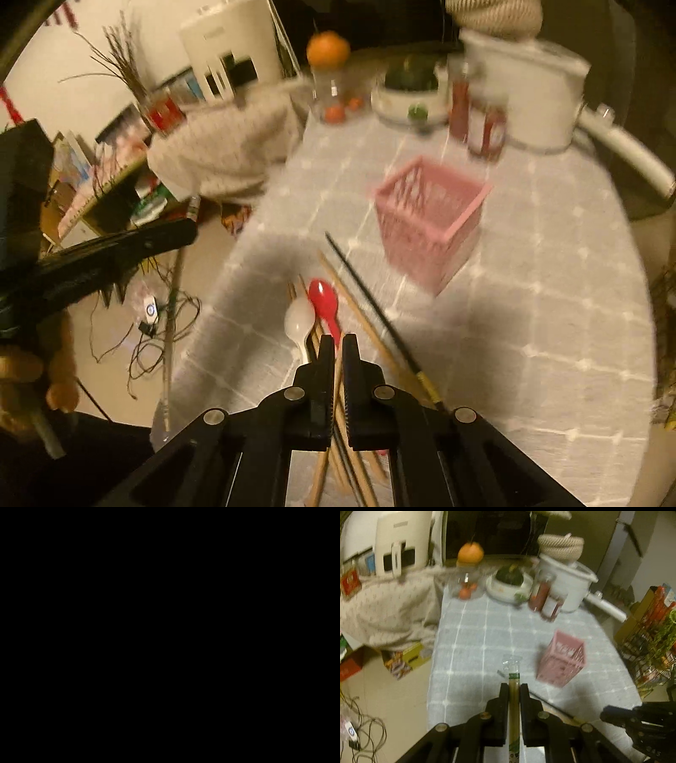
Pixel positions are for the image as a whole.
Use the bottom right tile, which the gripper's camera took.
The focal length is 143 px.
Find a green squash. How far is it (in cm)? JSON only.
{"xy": [508, 580], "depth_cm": 42.6}
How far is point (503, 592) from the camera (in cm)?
42.8
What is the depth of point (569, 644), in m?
0.293
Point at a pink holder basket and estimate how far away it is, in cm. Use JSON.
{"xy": [560, 662], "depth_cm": 25.1}
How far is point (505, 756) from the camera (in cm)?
20.0
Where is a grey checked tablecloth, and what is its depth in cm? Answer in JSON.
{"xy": [478, 636], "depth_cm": 35.6}
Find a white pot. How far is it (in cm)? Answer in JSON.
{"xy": [566, 583], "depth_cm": 40.8}
